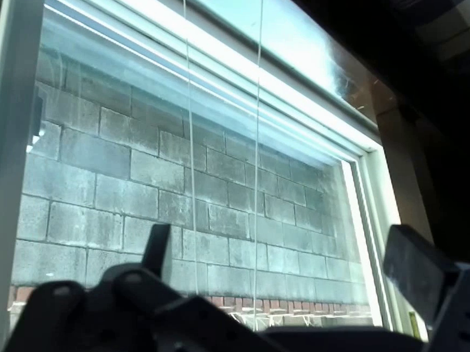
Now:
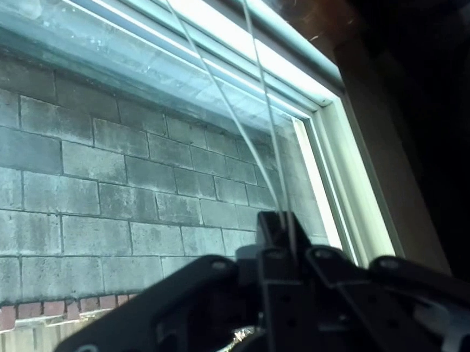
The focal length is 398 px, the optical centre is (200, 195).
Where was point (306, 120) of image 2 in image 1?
[352, 163]
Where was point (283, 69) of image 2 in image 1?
[335, 123]
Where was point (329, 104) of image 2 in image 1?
[374, 151]
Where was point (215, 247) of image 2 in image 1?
[259, 261]
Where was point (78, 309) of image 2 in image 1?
hidden
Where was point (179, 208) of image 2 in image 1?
[229, 220]
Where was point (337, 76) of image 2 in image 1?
[379, 133]
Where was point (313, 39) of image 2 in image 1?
[360, 108]
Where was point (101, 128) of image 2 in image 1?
[166, 141]
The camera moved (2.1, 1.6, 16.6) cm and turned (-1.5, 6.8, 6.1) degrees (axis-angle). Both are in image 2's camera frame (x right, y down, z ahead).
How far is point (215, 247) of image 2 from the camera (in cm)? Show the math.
In image 1: (259, 261)
Lens distortion: small
With the camera's turn undone = (259, 261) rotated by (1.5, -6.8, -6.1) degrees = (217, 246)
Parallax in x = 217 - 215 = 2 px, too small to triangulate
Estimated depth ≈ 260.6 cm
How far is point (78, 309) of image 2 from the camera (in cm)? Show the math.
In image 1: hidden, so can't triangulate
Estimated depth ≈ 177.5 cm
